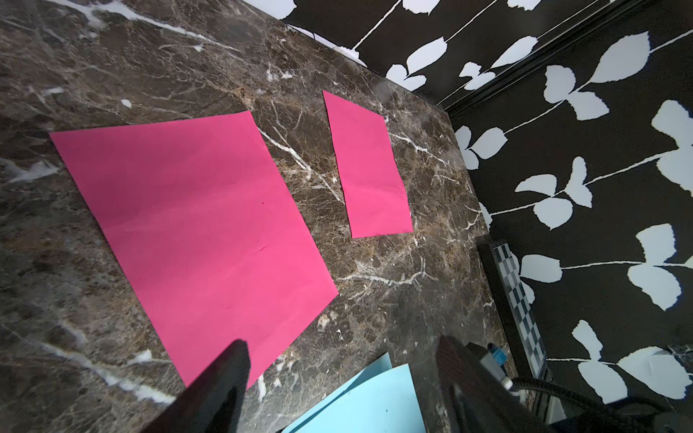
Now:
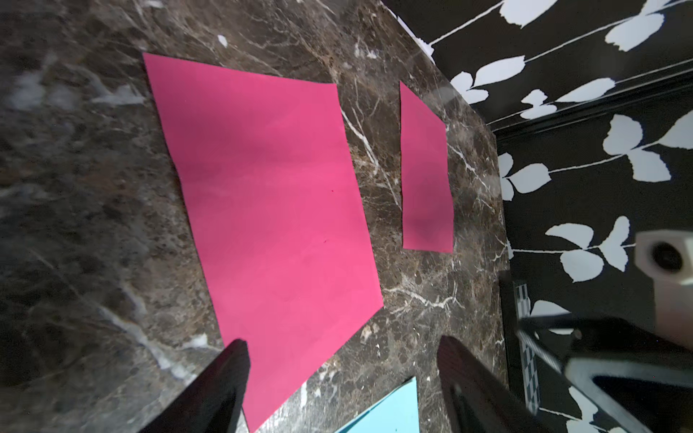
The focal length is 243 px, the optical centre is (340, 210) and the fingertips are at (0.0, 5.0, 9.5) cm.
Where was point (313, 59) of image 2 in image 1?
[223, 95]
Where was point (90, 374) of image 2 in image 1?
[42, 399]
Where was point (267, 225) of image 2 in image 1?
[197, 246]
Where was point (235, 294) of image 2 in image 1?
[174, 311]
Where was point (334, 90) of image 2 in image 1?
[249, 116]
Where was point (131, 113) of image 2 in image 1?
[48, 183]
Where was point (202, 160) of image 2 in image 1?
[122, 205]
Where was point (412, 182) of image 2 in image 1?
[353, 177]
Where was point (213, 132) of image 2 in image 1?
[128, 180]
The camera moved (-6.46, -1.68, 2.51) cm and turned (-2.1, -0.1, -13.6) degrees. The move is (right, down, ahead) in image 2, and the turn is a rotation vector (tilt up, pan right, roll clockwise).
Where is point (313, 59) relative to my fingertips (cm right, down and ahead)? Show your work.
In image 1: (223, 95)
Lens distortion: small
With the camera's turn undone = (223, 95) rotated by (2.1, 0.1, 13.6) degrees = (253, 59)
Parallax in x = 253 − 313 = -60 px
Pixels from centre = 253 − 340 = -87 px
Depth = (focal length × move right − pixels from centre × move ahead) / parallax = (243 × (-6.46) − (-87) × 2.51) / (-60) = (-1569.78 − (-218.37)) / (-60) = -1351.41 / (-60) = 22.5 cm
Right of the camera ≈ -2.5 cm
Down from the camera ≈ -13.1 cm
Offset = (right, down, depth) − fingertips = (-2.5, -13.1, 22.5) − (0.0, 5.0, 9.5) = (-2.5, -18.1, 13.0) cm
Between the fingers? no
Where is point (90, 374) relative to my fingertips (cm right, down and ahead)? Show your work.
In image 1: (42, 399)
Lens distortion: small
With the camera's turn undone = (42, 399) rotated by (2.1, 0.1, 13.6) degrees = (15, 312)
Parallax in x = 15 − 90 = -75 px
Pixels from centre = 15 − 340 = -325 px
Depth = (focal length × move right − pixels from centre × move ahead) / parallax = (243 × (-6.46) − (-325) × 2.51) / (-75) = (-1569.78 − (-815.75)) / (-75) = -754.03 / (-75) = 10.1 cm
Right of the camera ≈ -10.4 cm
Down from the camera ≈ 6.4 cm
Offset = (right, down, depth) − fingertips = (-10.4, 6.4, 10.1) − (0.0, 5.0, 9.5) = (-10.4, 1.4, 0.6) cm
Between the fingers? no
